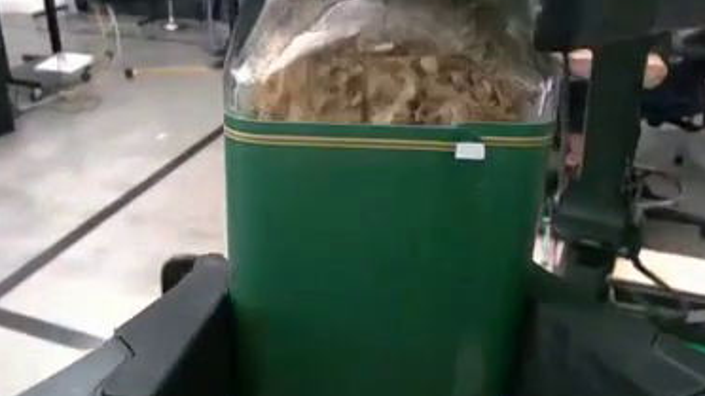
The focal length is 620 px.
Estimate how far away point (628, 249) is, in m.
0.654
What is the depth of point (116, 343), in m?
0.071
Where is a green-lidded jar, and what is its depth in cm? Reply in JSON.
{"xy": [389, 99], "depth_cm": 7.5}
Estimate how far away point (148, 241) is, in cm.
250.4
